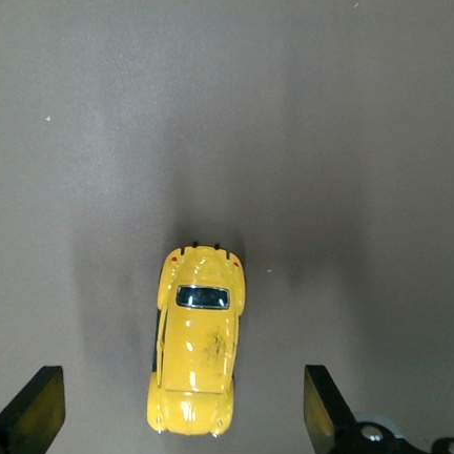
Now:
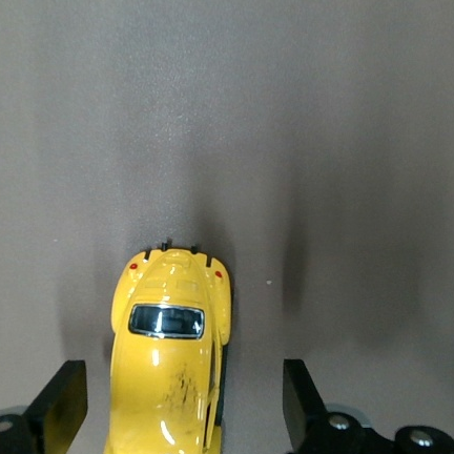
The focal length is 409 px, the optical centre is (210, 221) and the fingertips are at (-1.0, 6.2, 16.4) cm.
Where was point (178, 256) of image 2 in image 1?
[206, 251]
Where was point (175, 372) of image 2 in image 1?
[211, 332]
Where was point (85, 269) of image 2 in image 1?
[133, 262]
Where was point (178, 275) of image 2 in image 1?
[208, 265]
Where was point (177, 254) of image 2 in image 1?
[205, 250]
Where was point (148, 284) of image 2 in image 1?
[187, 271]
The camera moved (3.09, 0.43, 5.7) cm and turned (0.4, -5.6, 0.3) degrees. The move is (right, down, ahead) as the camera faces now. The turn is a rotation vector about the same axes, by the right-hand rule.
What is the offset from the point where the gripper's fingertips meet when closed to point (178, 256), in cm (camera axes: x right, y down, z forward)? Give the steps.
In image 1: (206, 251)
Lens distortion: small
Without the rotation = (206, 251) rotated by (-0.4, 5.6, -0.3) degrees = (246, 254)
Shift in x = 246 - 178 = 68 px
Pixels from centre = 246 - 210 = 36 px
Depth = (focal length * move right - pixels from centre * move ahead) / shift = (409 * 3.09 - 36 * 5.7) / 68 = (1263.81 - 205.2) / 68 = 1058.61 / 68 = 15.6 cm
Right of the camera = (x - centre x) * depth / focal length = (178 - 210) * 15.6 / 409 = -1.2 cm
Down from the camera = (y - centre y) * depth / focal length = (256 - 221) * 15.6 / 409 = 1.3 cm
From the fingertips = (right, down, depth) - fingertips = (-1.2, 1.3, 15.6) - (-1.0, 6.2, 16.4) = (-0.2, -4.9, -0.8) cm
If I closed now, would that point be between the fingertips? no
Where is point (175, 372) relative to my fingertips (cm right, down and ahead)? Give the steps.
In image 1: (211, 332)
Lens distortion: small
Without the rotation = (211, 332) rotated by (-0.4, 5.6, -0.3) degrees = (252, 336)
Shift in x = 252 - 175 = 77 px
Pixels from centre = 252 - 210 = 42 px
Depth = (focal length * move right - pixels from centre * move ahead) / shift = (409 * 3.09 - 42 * 5.7) / 77 = (1263.81 - 239.4) / 77 = 1024.41 / 77 = 13.3 cm
Right of the camera = (x - centre x) * depth / focal length = (175 - 210) * 13.3 / 409 = -1.1 cm
Down from the camera = (y - centre y) * depth / focal length = (372 - 221) * 13.3 / 409 = 4.9 cm
From the fingertips = (right, down, depth) - fingertips = (-1.1, 4.9, 13.3) - (-1.0, 6.2, 16.4) = (-0.1, -1.3, -3.1) cm
If I closed now, would that point be between the fingertips? maybe
